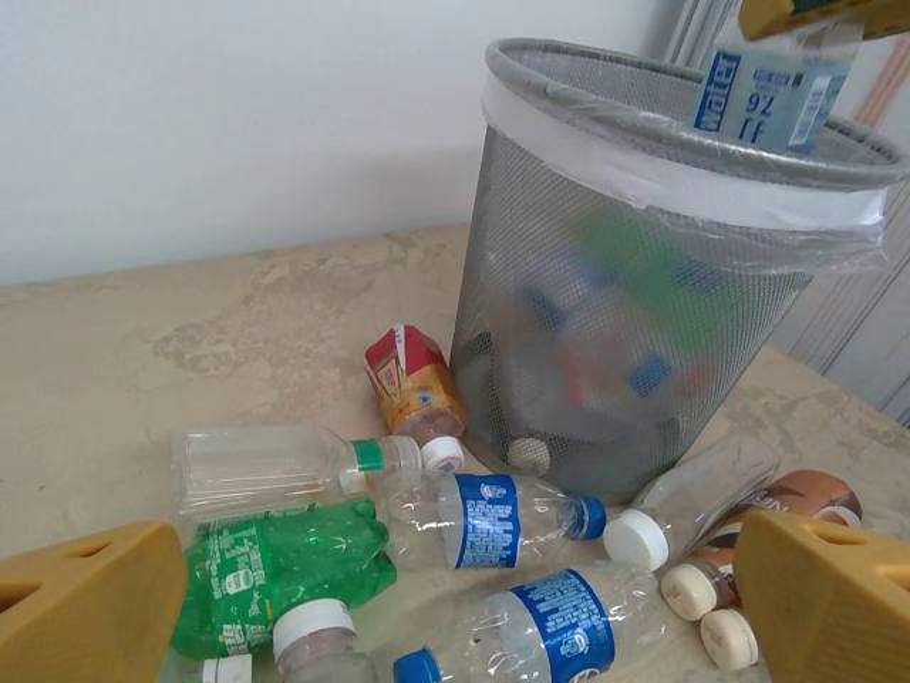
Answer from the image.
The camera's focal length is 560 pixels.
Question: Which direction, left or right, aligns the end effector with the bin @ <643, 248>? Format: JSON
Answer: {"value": "right"}

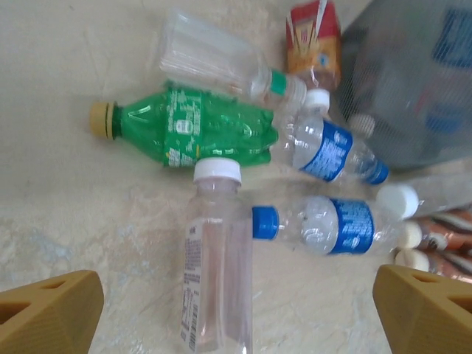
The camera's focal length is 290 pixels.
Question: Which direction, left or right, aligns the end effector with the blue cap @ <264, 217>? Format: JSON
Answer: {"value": "right"}

